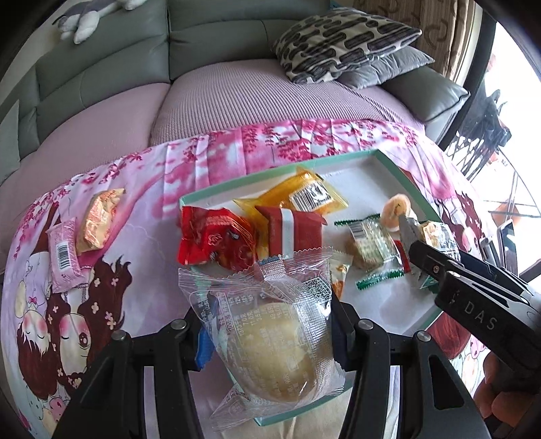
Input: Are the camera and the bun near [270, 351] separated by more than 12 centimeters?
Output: No.
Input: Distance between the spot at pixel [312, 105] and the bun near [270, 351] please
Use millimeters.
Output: Somewhere around 462 millimeters.
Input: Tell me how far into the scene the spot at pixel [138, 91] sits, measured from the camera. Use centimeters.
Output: It's 52.2 centimeters away.
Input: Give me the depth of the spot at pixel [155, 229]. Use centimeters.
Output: Close to 22.0 centimeters.
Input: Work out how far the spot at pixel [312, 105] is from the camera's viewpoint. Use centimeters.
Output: Maybe 38.7 centimeters.
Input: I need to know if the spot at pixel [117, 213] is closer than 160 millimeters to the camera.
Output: No.
